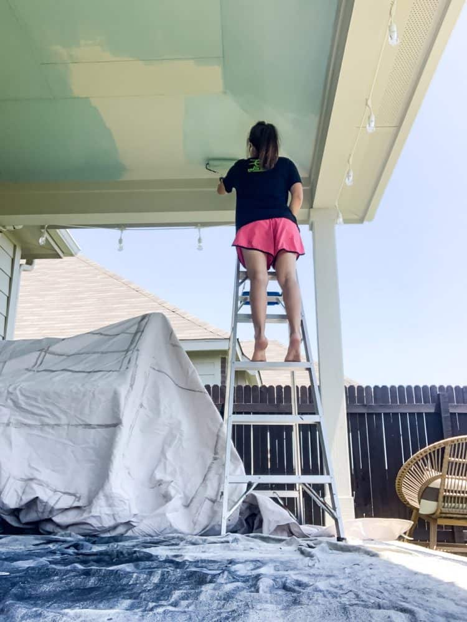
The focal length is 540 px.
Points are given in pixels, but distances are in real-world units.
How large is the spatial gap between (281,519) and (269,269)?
1287mm

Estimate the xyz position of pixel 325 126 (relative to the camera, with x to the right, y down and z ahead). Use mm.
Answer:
(560, -1118, 3301)

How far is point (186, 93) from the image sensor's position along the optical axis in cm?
336

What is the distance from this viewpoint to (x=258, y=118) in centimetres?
358

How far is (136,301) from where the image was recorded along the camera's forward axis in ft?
31.0

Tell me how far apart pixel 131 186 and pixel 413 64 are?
2286 mm

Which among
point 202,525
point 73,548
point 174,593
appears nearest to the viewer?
point 174,593

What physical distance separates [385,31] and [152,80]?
4.57 ft

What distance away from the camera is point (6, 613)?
89 cm

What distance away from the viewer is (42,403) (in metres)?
2.25

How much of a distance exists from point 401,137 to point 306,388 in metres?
2.88

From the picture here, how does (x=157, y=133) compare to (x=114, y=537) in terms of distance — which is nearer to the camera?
(x=114, y=537)

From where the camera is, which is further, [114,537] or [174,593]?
[114,537]

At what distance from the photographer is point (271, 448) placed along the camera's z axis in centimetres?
530

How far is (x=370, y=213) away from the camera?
428 cm

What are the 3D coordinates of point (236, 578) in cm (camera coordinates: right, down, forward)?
(1, 59, 120)

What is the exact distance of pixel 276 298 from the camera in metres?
2.99

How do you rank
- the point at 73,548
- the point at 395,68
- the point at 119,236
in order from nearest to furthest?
the point at 73,548
the point at 395,68
the point at 119,236

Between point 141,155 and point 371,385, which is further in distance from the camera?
point 371,385

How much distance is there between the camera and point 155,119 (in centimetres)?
359

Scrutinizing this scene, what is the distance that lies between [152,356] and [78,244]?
12.3ft

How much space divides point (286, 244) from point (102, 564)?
5.84 feet

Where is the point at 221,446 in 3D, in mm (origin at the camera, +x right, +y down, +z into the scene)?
(-51, 598, 2406)
